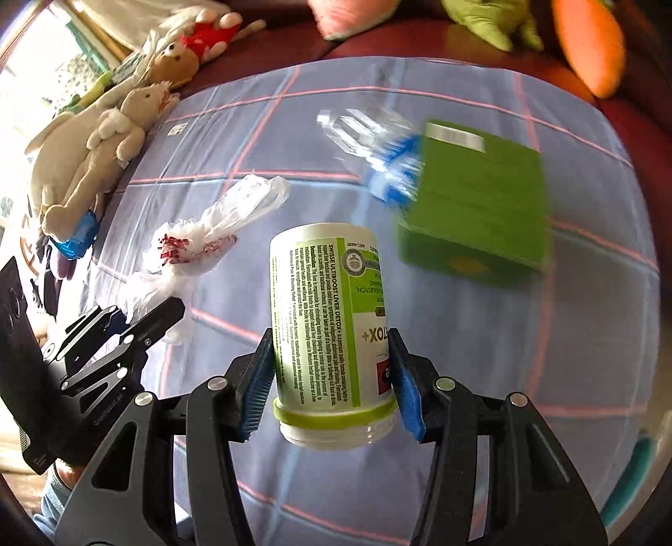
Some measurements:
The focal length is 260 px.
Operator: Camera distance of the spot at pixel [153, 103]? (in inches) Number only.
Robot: 16.3
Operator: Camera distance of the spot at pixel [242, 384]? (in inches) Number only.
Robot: 3.1
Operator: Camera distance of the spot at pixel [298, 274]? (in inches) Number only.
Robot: 3.9
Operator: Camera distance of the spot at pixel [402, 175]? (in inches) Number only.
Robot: 5.9
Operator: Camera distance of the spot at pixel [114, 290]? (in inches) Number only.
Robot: 11.7
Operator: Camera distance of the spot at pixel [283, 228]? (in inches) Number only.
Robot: 9.3
